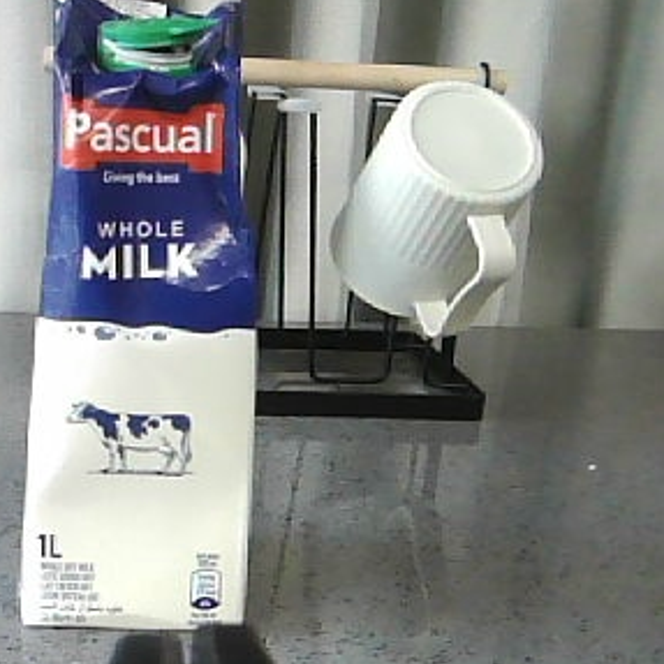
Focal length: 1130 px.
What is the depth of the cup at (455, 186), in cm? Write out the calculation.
True span ~ 12.0 cm
Edges: (388, 312), (504, 98)
Span in the image = sqrt((504 - 388)**2 + (312 - 98)**2) = 243 px
Distance from the camera = focal length * true span / span in the image = 1130 * 12.0 / 243 = 55.8 cm
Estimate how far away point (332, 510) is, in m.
0.489
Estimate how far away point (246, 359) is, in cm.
34.6
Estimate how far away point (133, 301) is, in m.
0.333
